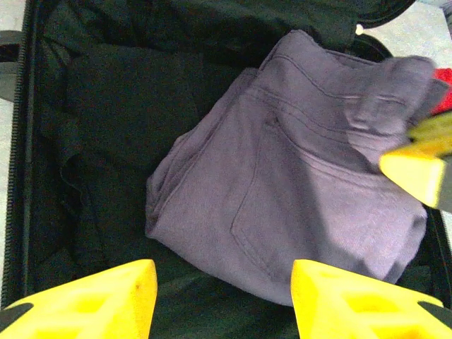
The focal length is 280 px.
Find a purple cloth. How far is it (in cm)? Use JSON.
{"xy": [275, 183], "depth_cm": 24.0}
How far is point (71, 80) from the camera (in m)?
0.197
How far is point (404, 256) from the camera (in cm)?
21.7
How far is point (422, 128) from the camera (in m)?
0.181
